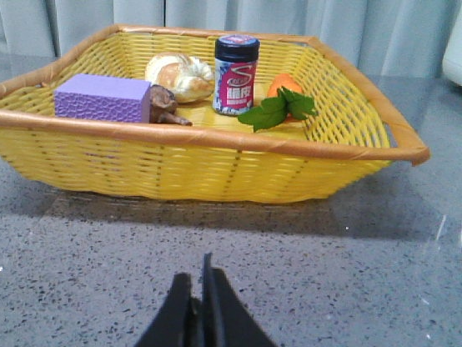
Question: A vertical line sweeps across the photo from left to right. Which does it reach last, the dark-lidded jar or the purple sponge block at (88, 96)?
Answer: The dark-lidded jar

Question: To get the purple sponge block at (88, 96) out of the picture by the shortest sideways route, do I slide it left or right?
Answer: Left

